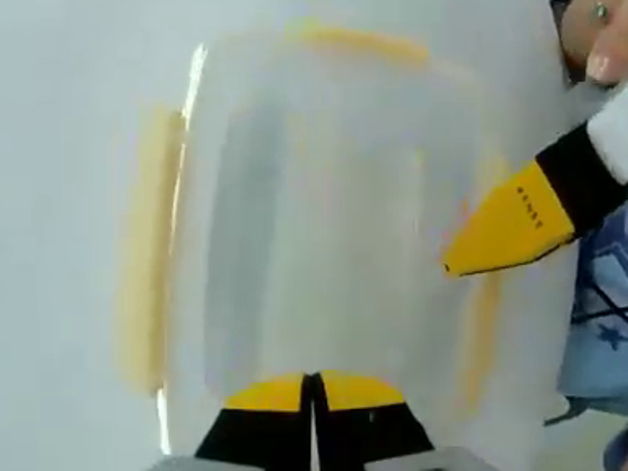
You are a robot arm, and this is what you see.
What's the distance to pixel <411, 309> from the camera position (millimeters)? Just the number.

204

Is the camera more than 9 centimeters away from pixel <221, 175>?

Yes.

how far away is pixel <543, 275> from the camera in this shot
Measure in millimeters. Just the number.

216

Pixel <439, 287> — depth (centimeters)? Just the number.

20.6

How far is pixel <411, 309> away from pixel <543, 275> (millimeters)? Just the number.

114

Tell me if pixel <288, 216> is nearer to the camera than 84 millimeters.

No.

